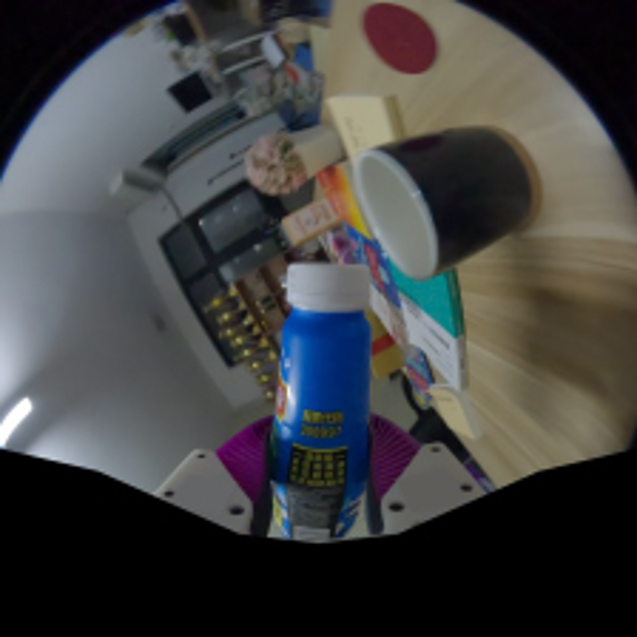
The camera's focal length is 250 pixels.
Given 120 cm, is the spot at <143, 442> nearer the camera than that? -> no
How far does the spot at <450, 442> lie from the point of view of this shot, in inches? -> about 48.6 in
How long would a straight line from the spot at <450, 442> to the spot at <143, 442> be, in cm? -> about 271.5 cm
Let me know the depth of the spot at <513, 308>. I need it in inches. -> about 7.4 in
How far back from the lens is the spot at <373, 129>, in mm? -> about 221 mm
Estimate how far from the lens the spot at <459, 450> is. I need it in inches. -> about 44.5 in
